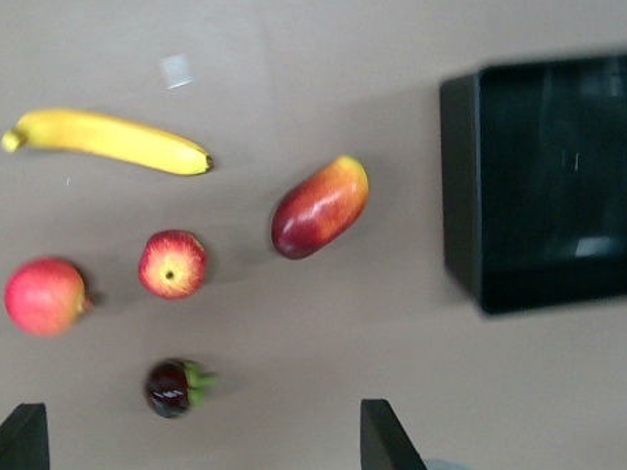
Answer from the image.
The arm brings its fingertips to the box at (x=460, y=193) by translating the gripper 227 millimeters right, 49 millimeters up and 365 millimeters forward.
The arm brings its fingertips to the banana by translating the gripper 119 millimeters left, 101 millimeters up and 357 millimeters forward.
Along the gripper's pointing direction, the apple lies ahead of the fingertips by 354 millimeters.
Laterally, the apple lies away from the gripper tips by 57 millimeters left.
